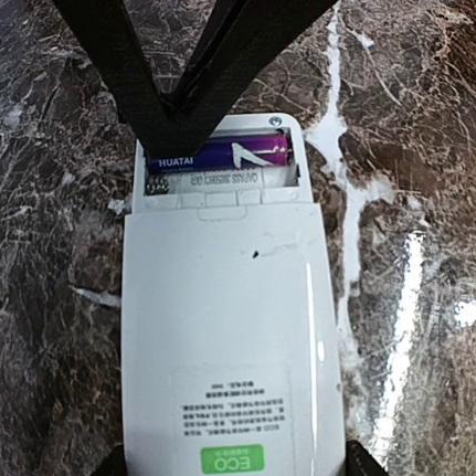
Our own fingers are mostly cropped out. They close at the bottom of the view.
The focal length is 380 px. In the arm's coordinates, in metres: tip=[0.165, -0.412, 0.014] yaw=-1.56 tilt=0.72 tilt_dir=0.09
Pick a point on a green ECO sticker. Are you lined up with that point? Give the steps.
Green ECO sticker: at (233, 459)
Where the gripper would land if it went straight down: (239, 464)
Error right in the image ≈ -0.001 m
Error up in the image ≈ 0.005 m
Image right, in the arm's axes = (cos(yaw), sin(yaw)) = (cos(-1.56), sin(-1.56)) = (0.011, -1.000)
Image up, in the arm's axes = (-sin(yaw), cos(yaw)) = (1.000, 0.011)
Move = error right × image right + error up × image up = -0.001 × (0.011, -1.000) + 0.005 × (1.000, 0.011) = (0.005, 0.001) m
Target = tip + move = (0.165, -0.412) + (0.005, 0.001) = (0.170, -0.411) m
Distance to move = √(0.005² + 0.001²) = 0.005 m
Lined up (within 0.02 m)? 0.005 < 0.02, so yes
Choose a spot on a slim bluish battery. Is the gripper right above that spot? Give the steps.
Slim bluish battery: at (243, 151)
Where the gripper would land if it went straight down: (239, 464)
Error right in the image ≈ 0.003 m
Error up in the image ≈ 0.090 m
Image right, in the arm's axes = (cos(yaw), sin(yaw)) = (cos(-1.56), sin(-1.56)) = (0.011, -1.000)
Image up, in the arm's axes = (-sin(yaw), cos(yaw)) = (1.000, 0.011)
Move = error right × image right + error up × image up = 0.003 × (0.011, -1.000) + 0.090 × (1.000, 0.011) = (0.090, -0.002) m
Target = tip + move = (0.165, -0.412) + (0.090, -0.002) = (0.255, -0.414) m
Distance to move = √(0.090² + (-0.002)²) = 0.090 m
Lined up (within 0.02 m)? 0.090 ≥ 0.02, so no
